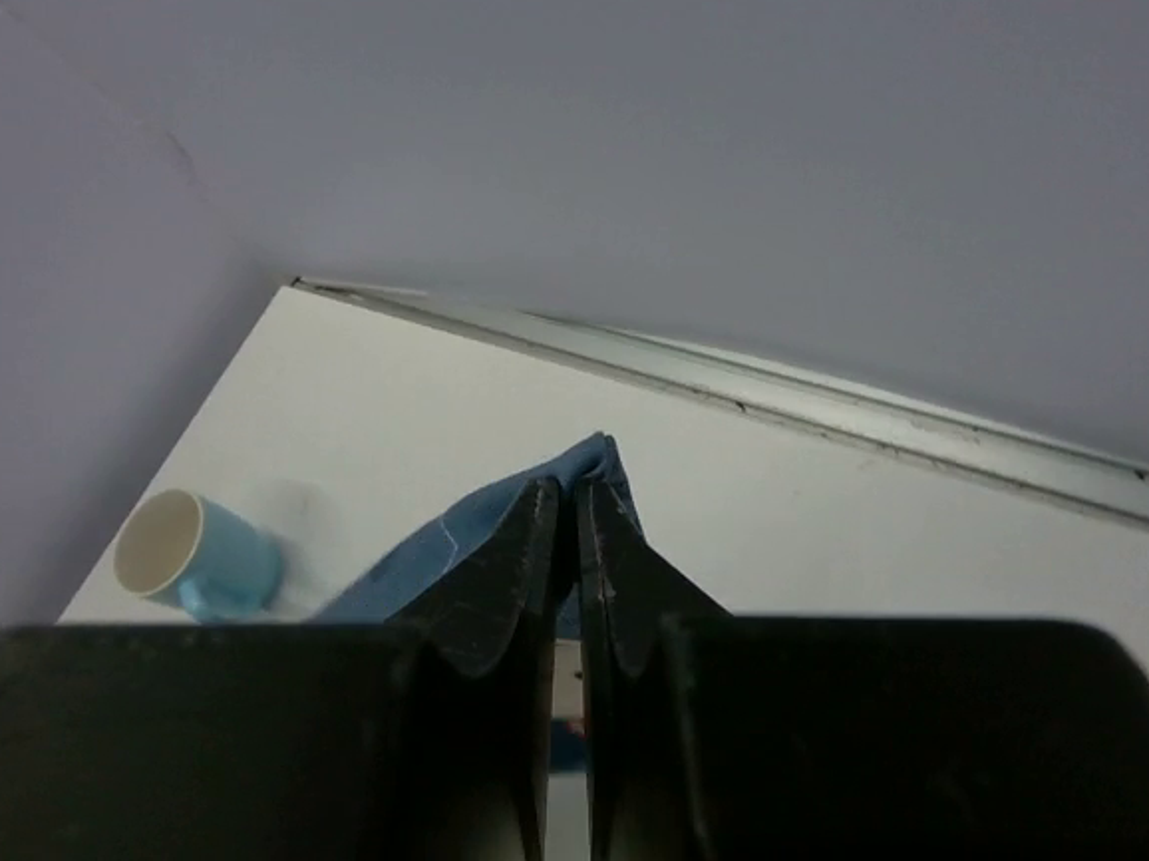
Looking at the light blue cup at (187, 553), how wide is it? ~7 cm
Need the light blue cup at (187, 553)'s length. ~12 cm
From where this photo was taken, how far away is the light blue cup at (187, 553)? ~59 cm
